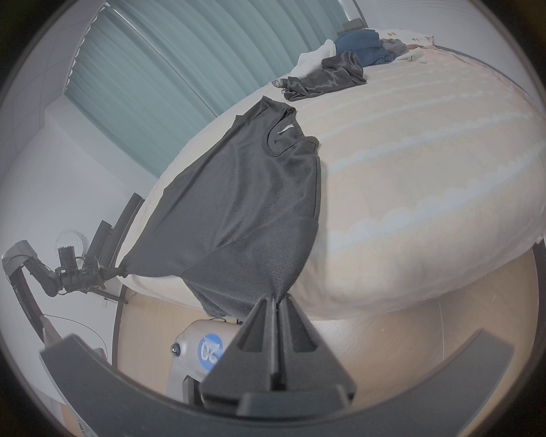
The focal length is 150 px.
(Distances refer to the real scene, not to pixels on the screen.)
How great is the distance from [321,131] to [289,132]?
0.182ft

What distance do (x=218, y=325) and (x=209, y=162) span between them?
0.446m

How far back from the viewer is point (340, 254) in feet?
0.344

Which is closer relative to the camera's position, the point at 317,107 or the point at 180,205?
the point at 317,107

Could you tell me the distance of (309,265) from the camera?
0.115m

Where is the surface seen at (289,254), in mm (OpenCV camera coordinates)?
(12, 26, 104)

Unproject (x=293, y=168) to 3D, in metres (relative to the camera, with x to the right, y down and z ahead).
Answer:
(0.024, -0.059, 0.167)

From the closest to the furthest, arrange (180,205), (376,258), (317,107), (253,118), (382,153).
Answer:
(376,258)
(382,153)
(317,107)
(180,205)
(253,118)

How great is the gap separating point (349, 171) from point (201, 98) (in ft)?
6.245

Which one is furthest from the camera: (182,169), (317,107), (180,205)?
(182,169)

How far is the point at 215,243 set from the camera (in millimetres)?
178

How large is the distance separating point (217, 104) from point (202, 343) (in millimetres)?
1955

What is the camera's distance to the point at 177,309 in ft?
2.493

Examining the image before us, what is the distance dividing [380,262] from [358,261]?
17 mm

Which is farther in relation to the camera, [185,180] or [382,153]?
[185,180]

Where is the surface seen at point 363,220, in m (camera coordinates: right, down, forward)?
(0.071, 0.001, 0.104)

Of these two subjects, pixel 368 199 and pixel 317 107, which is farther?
pixel 317 107

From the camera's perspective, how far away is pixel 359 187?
4.65 inches

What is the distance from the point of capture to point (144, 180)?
1.938m

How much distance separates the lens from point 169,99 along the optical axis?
1.184 metres

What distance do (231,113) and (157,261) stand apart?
88.3 centimetres

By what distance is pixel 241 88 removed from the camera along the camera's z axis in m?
1.206

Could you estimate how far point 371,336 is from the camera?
30.4 centimetres
